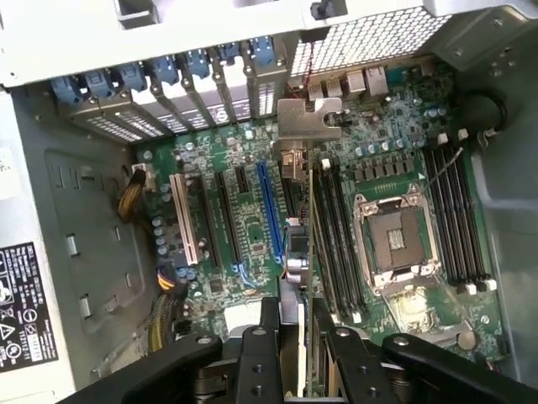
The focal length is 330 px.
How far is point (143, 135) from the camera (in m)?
0.295
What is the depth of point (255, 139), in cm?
32.2
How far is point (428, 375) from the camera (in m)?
0.091
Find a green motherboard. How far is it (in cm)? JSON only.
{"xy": [380, 157], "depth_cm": 32.4}
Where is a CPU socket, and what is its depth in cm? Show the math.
Position in the image: (392, 226)
Edge pixels: (387, 199), (404, 283)
Size in the image = sqrt((404 - 387)**2 + (283 - 199)**2) = 86 px
Physical size ~ 8.3 cm
Distance = focal length * physical size / size in the image = 330 * 8.3 / 86 = 31.8 cm
